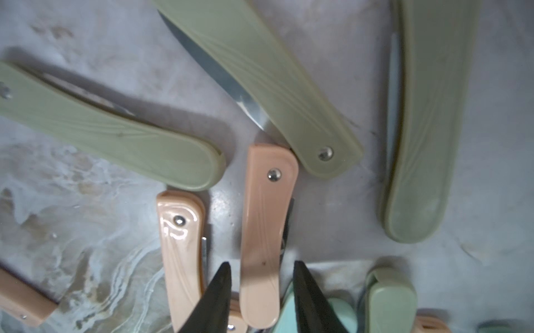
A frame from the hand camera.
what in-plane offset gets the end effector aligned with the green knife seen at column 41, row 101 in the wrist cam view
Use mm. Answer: left: 87 millimeters; up: 76 millimeters
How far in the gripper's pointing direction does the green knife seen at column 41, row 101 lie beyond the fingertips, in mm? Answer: 12 millimeters
